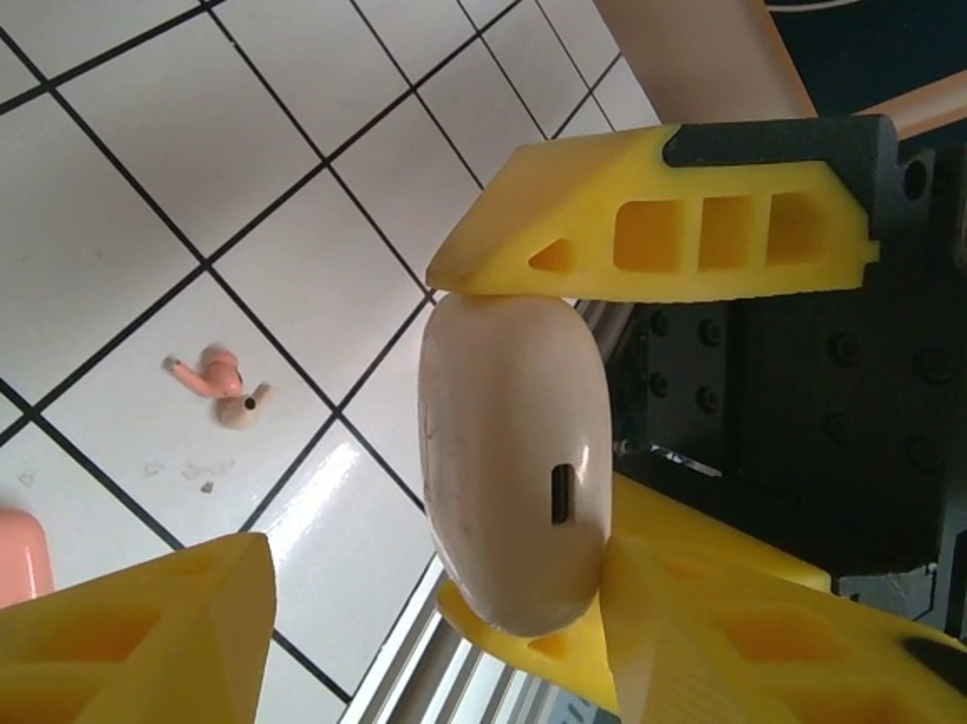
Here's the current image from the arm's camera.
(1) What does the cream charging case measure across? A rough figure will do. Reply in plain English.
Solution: Roughly 3 centimeters.
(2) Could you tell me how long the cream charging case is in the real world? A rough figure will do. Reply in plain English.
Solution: It's 5 centimeters long.
